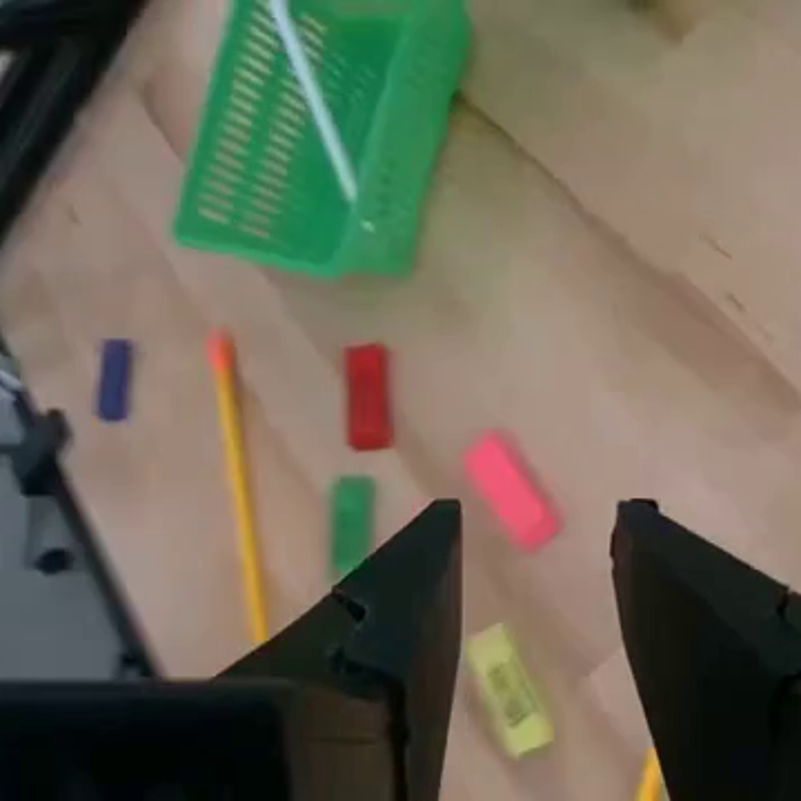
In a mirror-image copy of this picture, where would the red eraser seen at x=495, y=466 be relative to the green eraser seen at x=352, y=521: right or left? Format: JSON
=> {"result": "left"}
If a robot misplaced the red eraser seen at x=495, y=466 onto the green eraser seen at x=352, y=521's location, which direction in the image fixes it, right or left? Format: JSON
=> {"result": "right"}
